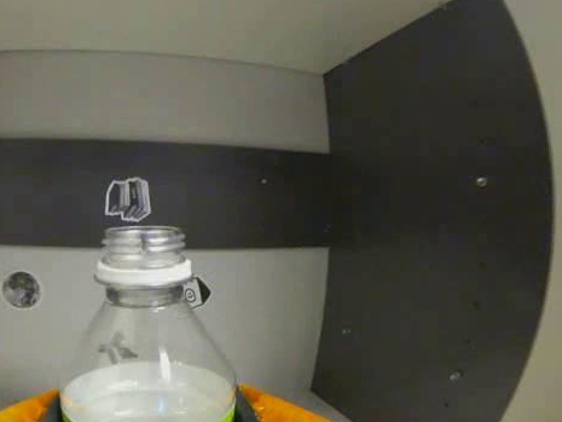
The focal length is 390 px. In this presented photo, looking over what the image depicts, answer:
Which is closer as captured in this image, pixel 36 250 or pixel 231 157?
pixel 36 250

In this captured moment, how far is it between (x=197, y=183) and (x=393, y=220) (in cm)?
19.1

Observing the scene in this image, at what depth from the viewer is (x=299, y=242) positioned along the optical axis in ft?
1.375

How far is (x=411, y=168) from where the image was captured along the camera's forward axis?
0.330m

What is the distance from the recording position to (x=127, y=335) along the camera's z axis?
10.9cm

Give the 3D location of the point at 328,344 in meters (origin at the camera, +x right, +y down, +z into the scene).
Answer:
(0.063, 0.169, 0.423)

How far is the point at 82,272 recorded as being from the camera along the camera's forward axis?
1.029 ft

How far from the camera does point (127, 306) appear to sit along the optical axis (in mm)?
114

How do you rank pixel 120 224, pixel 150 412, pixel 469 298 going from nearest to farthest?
1. pixel 150 412
2. pixel 469 298
3. pixel 120 224

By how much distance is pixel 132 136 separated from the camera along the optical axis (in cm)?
34.2

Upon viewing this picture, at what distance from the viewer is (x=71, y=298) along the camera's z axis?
30.8 centimetres

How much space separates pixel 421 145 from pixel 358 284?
0.545ft

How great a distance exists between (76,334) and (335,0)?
16.19 inches

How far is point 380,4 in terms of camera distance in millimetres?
282

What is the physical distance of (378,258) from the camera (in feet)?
1.199

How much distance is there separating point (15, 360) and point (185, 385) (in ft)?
0.971

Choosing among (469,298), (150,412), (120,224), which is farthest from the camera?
(120,224)

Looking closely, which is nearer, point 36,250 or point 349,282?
point 36,250

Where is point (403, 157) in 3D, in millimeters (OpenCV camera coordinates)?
(114, -53, 340)

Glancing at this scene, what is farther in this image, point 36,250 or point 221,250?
point 221,250

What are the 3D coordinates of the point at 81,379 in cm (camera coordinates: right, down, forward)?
(-6.0, 6.4, 10.3)

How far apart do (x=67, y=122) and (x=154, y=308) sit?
28.5 centimetres

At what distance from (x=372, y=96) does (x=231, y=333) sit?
0.308 metres
